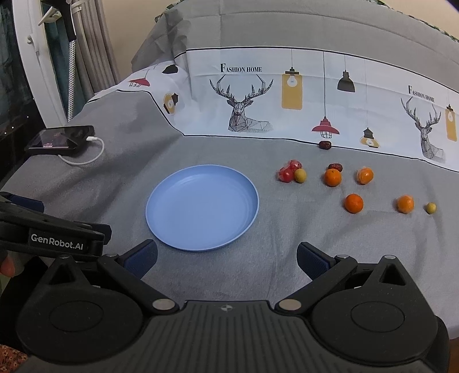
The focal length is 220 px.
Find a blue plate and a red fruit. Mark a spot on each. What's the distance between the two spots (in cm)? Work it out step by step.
Blue plate: at (204, 206), depth ≈ 38.3 cm
Red fruit: at (286, 175), depth ≈ 41.8 cm
Gap in the image plane ≈ 16.9 cm
Depth gap = 41.8 - 38.3 = 3.5 cm
Straight-line distance = √(gap in the image plane² + depth gap²) = √(16.9² + 3.5²) = 17.3 cm
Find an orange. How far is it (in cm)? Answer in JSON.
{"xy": [332, 178], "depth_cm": 39.2}
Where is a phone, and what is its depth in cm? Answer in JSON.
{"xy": [59, 140], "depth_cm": 29.4}
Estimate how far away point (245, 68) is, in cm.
56.7
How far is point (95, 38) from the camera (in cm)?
64.3
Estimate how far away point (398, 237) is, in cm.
29.0
